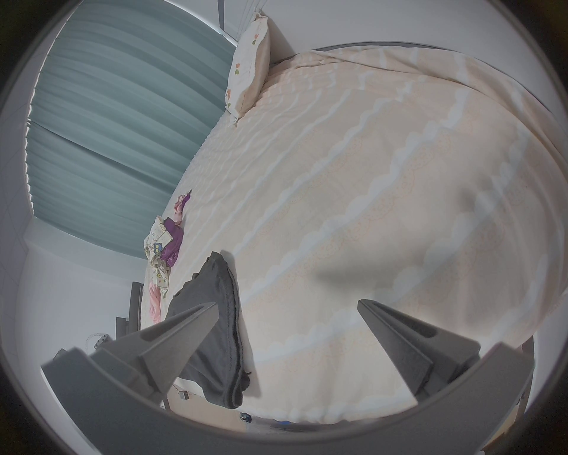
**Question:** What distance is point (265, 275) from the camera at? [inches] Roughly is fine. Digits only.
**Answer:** 7

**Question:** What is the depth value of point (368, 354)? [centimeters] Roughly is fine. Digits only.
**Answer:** 8

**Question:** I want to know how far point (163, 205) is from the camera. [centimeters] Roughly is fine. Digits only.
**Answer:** 163

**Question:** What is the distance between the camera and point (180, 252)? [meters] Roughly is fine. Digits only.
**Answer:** 0.46

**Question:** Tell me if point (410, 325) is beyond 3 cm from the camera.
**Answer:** Yes

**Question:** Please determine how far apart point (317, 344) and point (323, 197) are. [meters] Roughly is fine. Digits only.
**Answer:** 0.14

